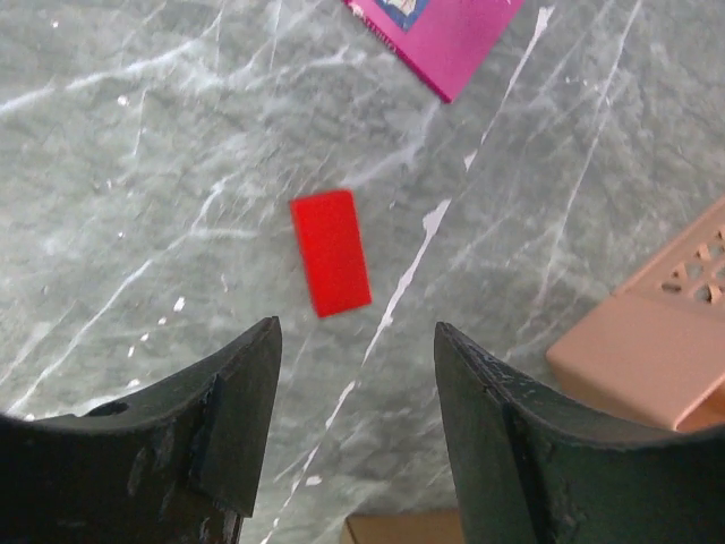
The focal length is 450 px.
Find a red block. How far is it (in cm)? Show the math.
Position in the image: (325, 218)
Opposite edges: (319, 194), (345, 310)
Size in pixels = sqrt((345 - 319)^2 + (310 - 194)^2) = 119 px
True size: about 5.8 cm
Distance from the camera = focal length * true size / size in pixels = 450 * 5.8 / 119 = 21.9 cm
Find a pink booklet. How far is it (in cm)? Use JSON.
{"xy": [444, 39], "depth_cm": 21.3}
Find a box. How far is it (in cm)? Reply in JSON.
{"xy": [434, 527], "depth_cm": 28.0}
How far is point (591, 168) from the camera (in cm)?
26.9
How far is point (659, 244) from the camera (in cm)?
30.5
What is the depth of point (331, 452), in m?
0.254
